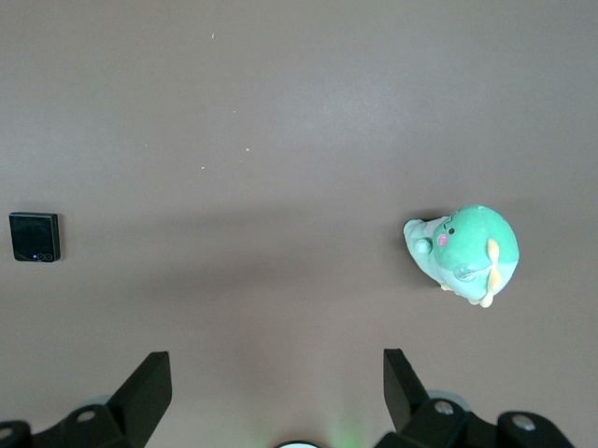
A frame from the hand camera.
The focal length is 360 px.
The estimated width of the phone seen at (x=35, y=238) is 3.0 in.
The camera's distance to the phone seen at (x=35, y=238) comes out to 23.9 in.
